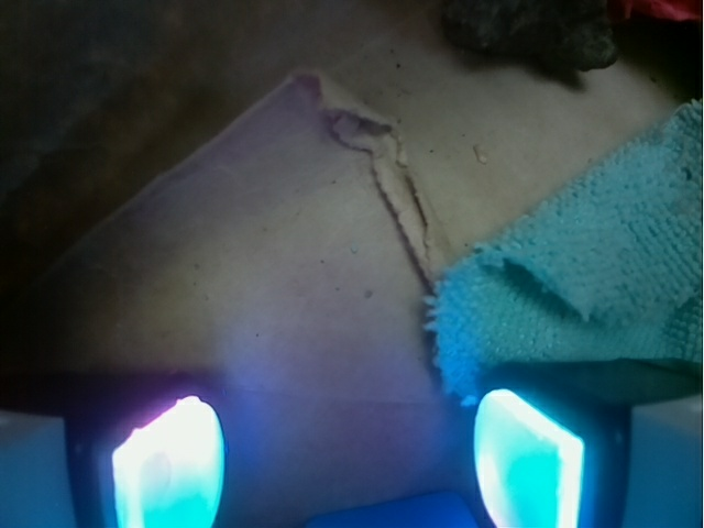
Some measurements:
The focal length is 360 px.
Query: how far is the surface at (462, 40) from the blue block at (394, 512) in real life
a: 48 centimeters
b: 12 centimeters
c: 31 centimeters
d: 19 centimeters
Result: b
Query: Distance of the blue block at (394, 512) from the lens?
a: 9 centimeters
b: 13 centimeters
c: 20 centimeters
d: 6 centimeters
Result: a
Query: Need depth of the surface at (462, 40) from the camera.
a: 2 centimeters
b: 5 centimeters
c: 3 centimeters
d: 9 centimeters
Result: d
